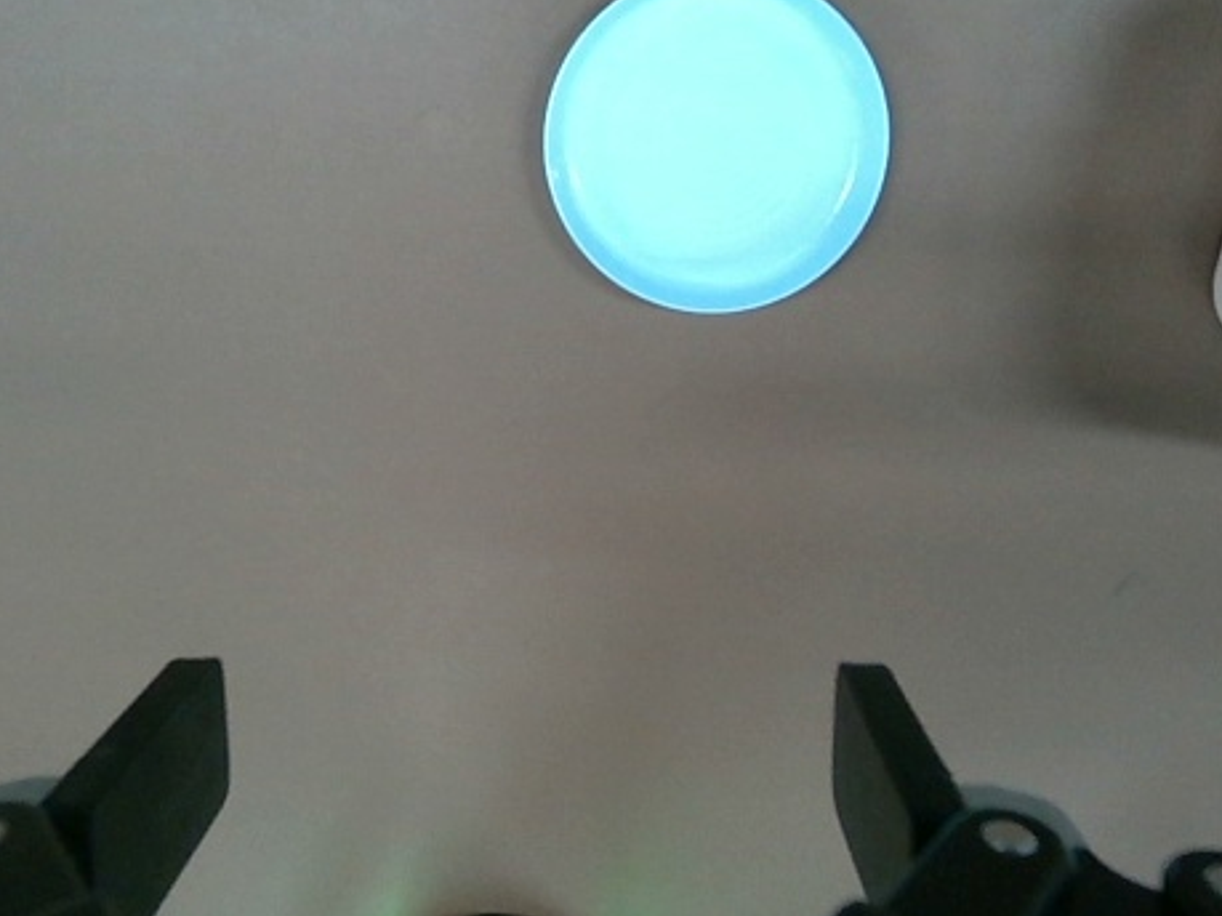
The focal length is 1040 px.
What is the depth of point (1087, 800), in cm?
65.6
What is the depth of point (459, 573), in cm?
63.7
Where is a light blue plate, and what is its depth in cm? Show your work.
Location: (720, 105)
Edges: (544, 139), (887, 139)
Apparent size = 887 − 544 = 343 px
Real size ≈ 18.5 cm
Distance = focal length × real size ÷ apparent size = 1040 × 18.5 ÷ 343 = 56.1 cm
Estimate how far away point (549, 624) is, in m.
0.642
